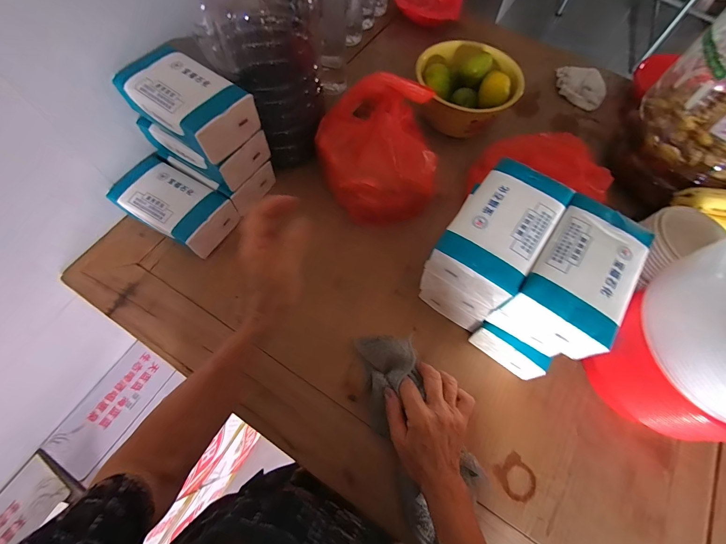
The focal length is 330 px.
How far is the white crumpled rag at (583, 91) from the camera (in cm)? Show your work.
Opposite edges: (555, 86), (606, 87)
Real size ≈ 10.5 cm
Size in the image = √((606 - 555)² + (87 - 86)²) = 51 px
Depth = focal length · real size / size in the image = 330 · 10.5 / 51 = 67.9 cm
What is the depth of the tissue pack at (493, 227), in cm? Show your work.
Opposite edges: (530, 169), (452, 303)
Real size ≈ 17.3 cm
Size in the image = √((530 - 452)² + (303 - 169)²) = 155 px
Depth = focal length · real size / size in the image = 330 · 17.3 / 155 = 36.8 cm
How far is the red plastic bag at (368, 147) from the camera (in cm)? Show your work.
Opposite edges: (378, 71), (378, 223)
Real size ≈ 23.4 cm
Size in the image = 223 - 71 = 152 px
Depth = focal length · real size / size in the image = 330 · 23.4 / 152 = 50.8 cm
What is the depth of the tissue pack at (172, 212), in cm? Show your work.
Opposite edges: (125, 174), (227, 236)
Real size ≈ 18.2 cm
Size in the image = √((227 - 125)² + (236 - 174)²) = 119 px
Depth = focal length · real size / size in the image = 330 · 18.2 / 119 = 50.5 cm
